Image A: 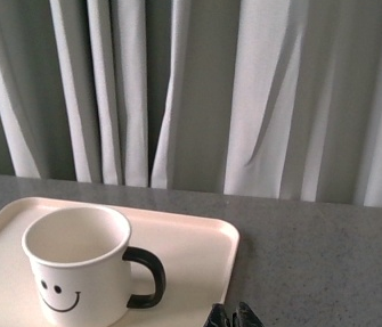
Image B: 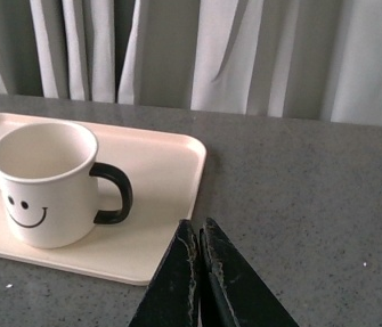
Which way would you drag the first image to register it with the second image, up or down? up
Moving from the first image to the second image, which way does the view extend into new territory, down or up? down
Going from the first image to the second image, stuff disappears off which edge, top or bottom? top
